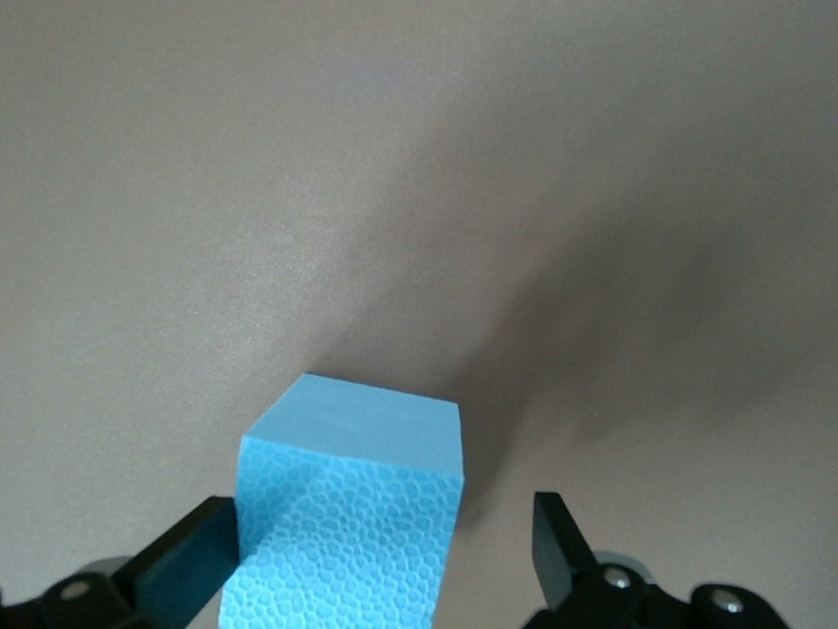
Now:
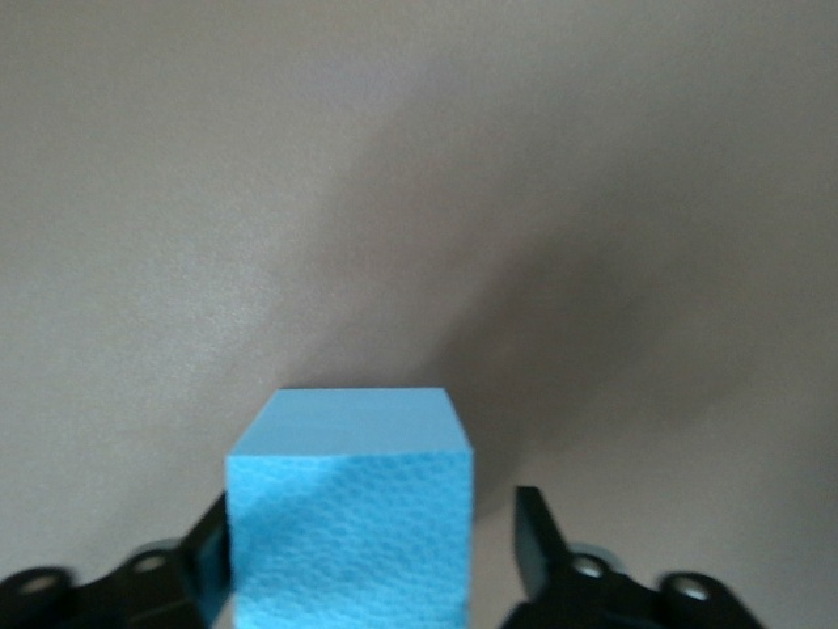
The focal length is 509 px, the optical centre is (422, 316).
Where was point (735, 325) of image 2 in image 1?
[738, 356]
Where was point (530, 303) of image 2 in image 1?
[523, 334]
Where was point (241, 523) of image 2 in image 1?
moved
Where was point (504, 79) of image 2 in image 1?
[494, 114]
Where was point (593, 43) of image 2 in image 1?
[586, 73]
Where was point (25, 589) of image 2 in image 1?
on the gripper
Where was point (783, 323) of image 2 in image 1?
[792, 353]
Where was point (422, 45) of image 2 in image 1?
[412, 85]
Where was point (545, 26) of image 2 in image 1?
[535, 59]
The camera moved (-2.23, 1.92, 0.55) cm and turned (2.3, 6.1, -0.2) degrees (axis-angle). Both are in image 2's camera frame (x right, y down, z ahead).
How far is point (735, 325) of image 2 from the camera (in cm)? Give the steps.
In image 1: (738, 356)
Lens distortion: small
Without the rotation = (738, 356) rotated by (-2.3, -6.1, 0.2) degrees = (668, 375)
Disparity in x = 668 − 735 = -67 px
Pixels from centre = 668 − 422 = 246 px
Depth = (focal length × move right − pixels from centre × move ahead) ÷ disparity = (509 × (-2.23) − 246 × 0.55) ÷ (-67) = (-1135.07 − 135.3) ÷ (-67) = -1270.37 ÷ (-67) = 19.0 cm
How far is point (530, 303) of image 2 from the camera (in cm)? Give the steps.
In image 1: (523, 334)
Lens distortion: small
Without the rotation = (523, 334) rotated by (-2.3, -6.1, 0.2) degrees = (468, 354)
Disparity in x = 468 − 530 = -62 px
Pixels from centre = 468 − 422 = 46 px
Depth = (focal length × move right − pixels from centre × move ahead) ÷ disparity = (509 × (-2.23) − 46 × 0.55) ÷ (-62) = (-1135.07 − 25.3) ÷ (-62) = -1160.37 ÷ (-62) = 18.7 cm
